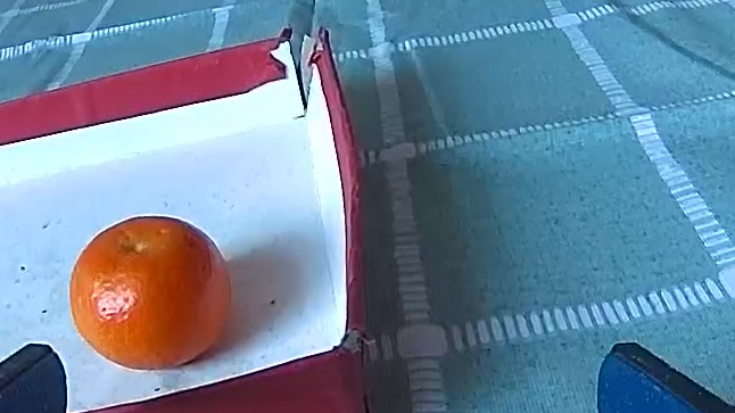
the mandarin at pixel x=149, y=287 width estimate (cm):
4.4
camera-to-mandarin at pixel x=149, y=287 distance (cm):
21.4
